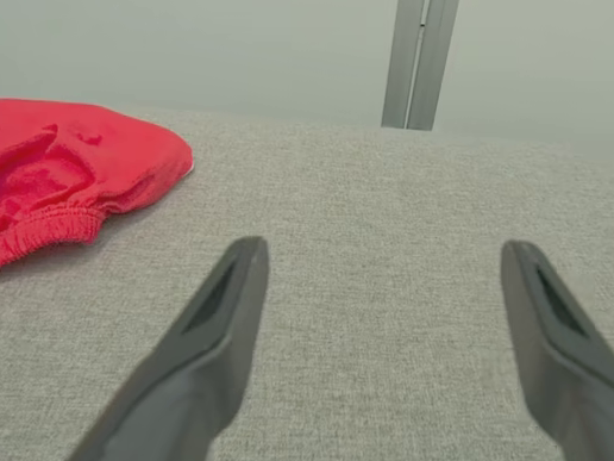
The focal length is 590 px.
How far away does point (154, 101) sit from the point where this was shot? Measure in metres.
0.795

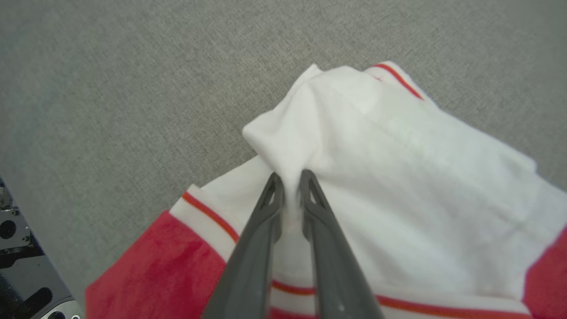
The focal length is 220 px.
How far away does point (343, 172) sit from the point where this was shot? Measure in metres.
0.104

